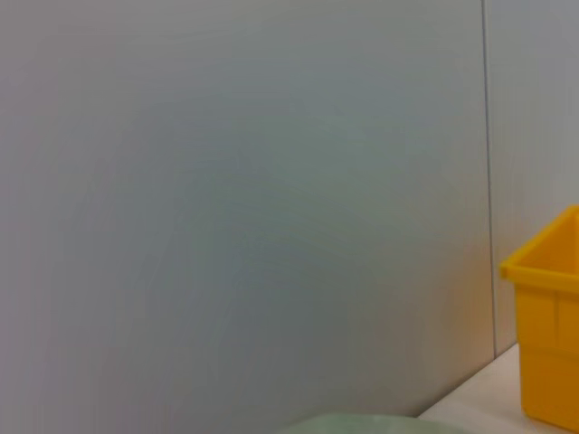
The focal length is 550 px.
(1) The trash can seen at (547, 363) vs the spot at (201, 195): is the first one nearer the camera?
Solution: No
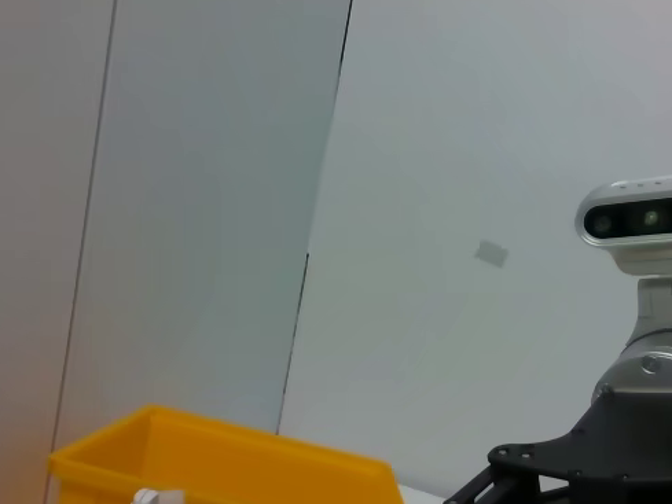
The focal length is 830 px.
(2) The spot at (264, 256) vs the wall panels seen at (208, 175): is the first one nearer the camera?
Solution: No
